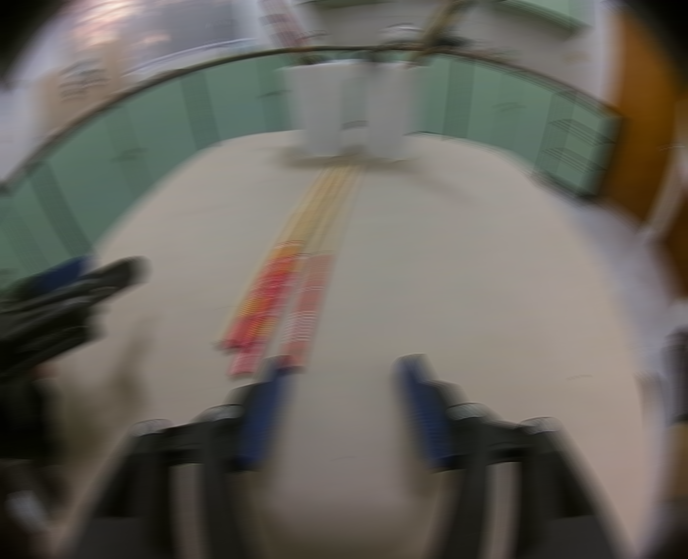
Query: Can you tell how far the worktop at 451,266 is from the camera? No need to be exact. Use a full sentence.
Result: Measured from the camera, the worktop at 451,266 is 7in away.
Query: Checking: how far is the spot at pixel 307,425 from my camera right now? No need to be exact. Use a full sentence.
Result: The spot at pixel 307,425 has a depth from the camera of 4in.
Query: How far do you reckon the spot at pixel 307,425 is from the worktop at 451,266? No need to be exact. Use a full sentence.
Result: The distance of the spot at pixel 307,425 from the worktop at 451,266 is about 5in.
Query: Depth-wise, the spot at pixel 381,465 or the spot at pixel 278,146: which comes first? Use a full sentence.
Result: Out of the spot at pixel 381,465 and the spot at pixel 278,146, closest to the camera is the spot at pixel 381,465.
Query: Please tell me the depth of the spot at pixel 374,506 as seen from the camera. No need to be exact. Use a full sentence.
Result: The range from the camera to the spot at pixel 374,506 is 3in.
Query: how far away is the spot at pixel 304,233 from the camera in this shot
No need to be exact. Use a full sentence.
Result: The depth of the spot at pixel 304,233 is 7in.
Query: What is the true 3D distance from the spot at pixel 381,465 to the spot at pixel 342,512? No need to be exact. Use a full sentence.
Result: The spot at pixel 342,512 lies at a distance from the spot at pixel 381,465 of about 1in.
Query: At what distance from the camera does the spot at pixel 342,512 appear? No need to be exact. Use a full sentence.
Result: In camera coordinates, the spot at pixel 342,512 has a depth of 3in.
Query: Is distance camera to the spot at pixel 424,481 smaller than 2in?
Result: no
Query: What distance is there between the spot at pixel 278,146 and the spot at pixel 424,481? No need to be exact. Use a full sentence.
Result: The segment joining the spot at pixel 278,146 and the spot at pixel 424,481 has a length of 16in.
